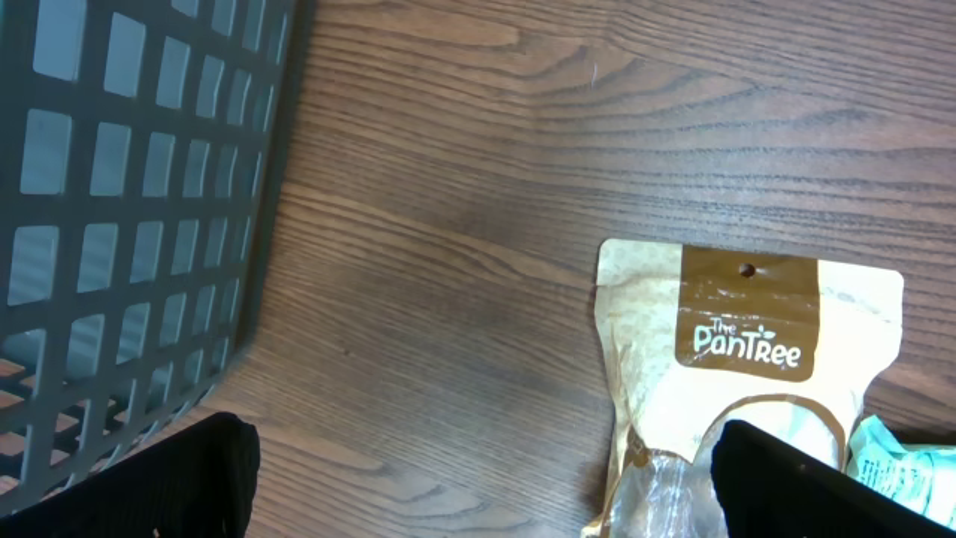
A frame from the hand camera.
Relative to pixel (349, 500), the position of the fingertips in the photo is higher.
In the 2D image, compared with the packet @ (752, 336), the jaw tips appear lower.
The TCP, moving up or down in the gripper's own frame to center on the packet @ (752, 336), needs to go 6.7 centimetres down.
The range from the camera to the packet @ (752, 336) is 24.6 centimetres.
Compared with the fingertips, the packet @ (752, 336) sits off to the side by 13.9 centimetres to the right.
